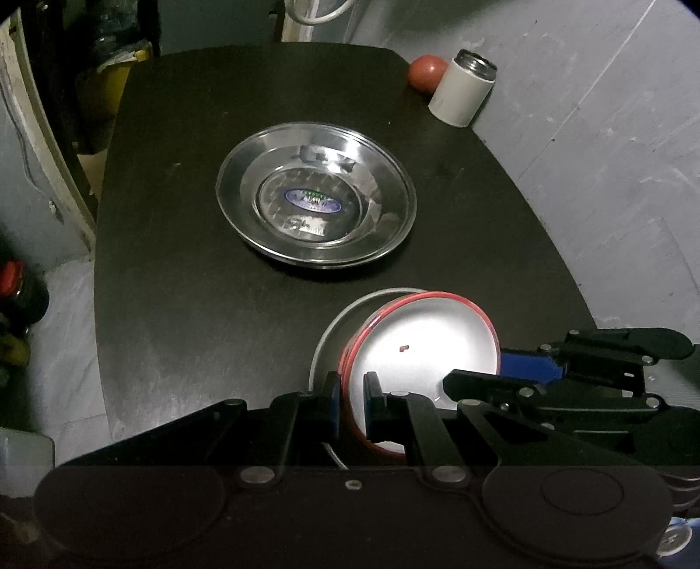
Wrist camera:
Is the spot at column 400, row 76 farther from the camera than the spot at column 252, row 250? Answer: yes
What's the camera depth reading for the spot at column 351, row 156, in cm? Tell me briefly. Answer: The spot at column 351, row 156 sits about 28.8 centimeters away.
How far is the spot at column 519, row 462 to the spot at column 351, row 156, in cm? Tell me briefly. Answer: 28.6 centimeters or so.
quick check: the spot at column 281, row 72 or the spot at column 519, row 462 closer to cam? Tell me briefly. Answer: The spot at column 519, row 462 is the nearer one.
